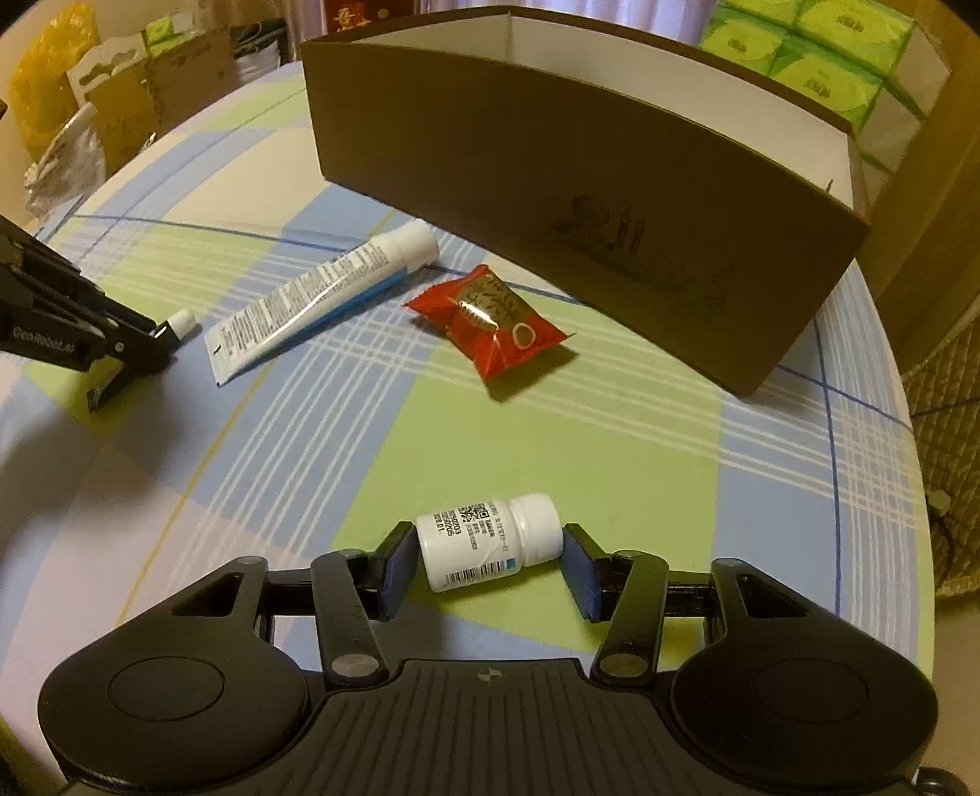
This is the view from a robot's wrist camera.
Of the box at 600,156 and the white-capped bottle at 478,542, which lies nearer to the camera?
white-capped bottle
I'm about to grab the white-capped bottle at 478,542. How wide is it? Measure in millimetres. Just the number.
24
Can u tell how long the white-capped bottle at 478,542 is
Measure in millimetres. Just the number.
43
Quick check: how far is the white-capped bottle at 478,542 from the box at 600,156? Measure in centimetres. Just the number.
16.3
